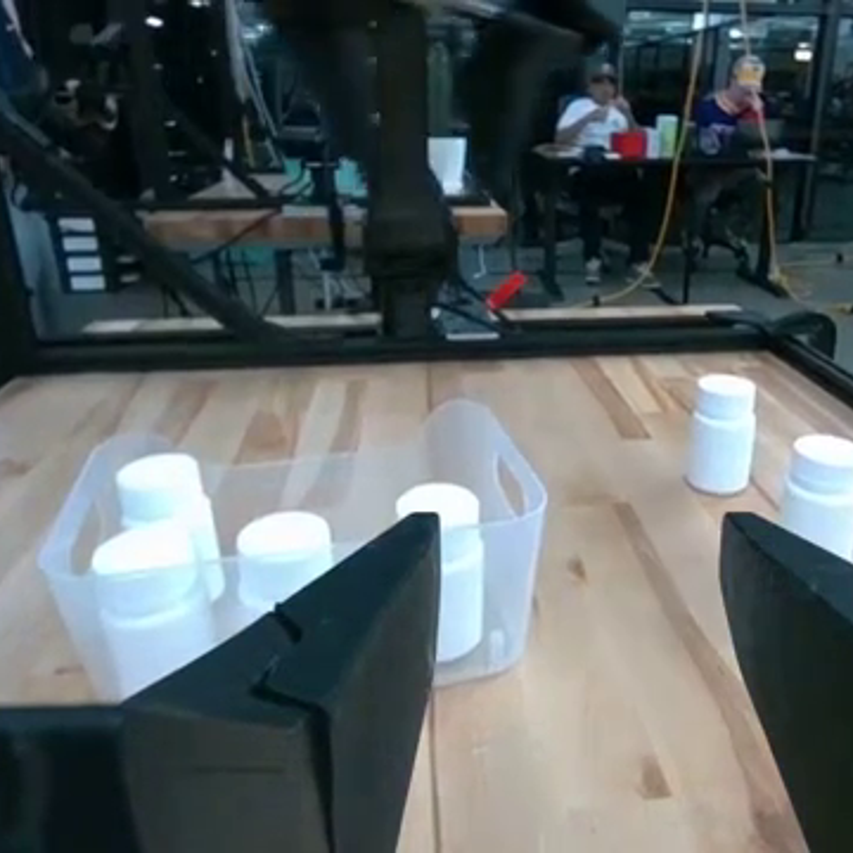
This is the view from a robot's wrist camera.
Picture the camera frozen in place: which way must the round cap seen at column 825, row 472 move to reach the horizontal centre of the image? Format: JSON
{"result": "left"}
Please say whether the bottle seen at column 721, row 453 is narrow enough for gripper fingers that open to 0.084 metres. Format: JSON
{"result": true}
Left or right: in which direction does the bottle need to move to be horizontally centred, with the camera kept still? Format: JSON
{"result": "left"}
